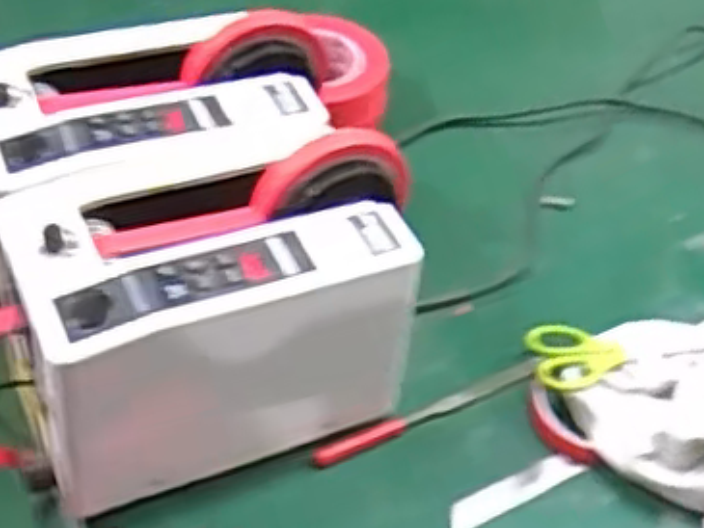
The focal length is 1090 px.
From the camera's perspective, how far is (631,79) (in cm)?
102.2

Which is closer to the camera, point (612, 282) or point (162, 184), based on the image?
point (162, 184)

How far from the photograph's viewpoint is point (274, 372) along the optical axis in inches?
24.87

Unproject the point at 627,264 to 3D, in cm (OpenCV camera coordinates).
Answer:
(21.0, 0.1, 82.0)

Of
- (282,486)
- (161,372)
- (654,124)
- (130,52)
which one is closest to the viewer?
(161,372)

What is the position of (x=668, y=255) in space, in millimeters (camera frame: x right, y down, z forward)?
(245, -7, 830)

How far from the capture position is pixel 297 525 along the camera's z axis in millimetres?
643

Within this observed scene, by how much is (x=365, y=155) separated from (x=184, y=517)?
235 millimetres

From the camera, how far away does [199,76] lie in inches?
28.23

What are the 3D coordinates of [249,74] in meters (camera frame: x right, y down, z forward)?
(-0.067, -0.125, 0.713)

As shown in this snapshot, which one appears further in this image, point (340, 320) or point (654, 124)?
point (654, 124)

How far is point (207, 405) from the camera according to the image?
625mm

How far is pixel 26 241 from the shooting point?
23.72 inches

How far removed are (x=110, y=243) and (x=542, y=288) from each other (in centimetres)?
33.5

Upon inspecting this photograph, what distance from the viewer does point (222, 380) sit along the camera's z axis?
61.6 centimetres

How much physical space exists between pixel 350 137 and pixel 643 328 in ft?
0.884

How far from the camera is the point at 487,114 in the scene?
93.4 cm

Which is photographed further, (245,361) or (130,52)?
(130,52)

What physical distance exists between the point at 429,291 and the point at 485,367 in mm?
67

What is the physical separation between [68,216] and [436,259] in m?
0.287

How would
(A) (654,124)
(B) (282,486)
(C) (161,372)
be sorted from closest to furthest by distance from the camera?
(C) (161,372) < (B) (282,486) < (A) (654,124)

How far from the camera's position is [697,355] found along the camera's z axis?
2.384ft

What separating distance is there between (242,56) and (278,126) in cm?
6.3
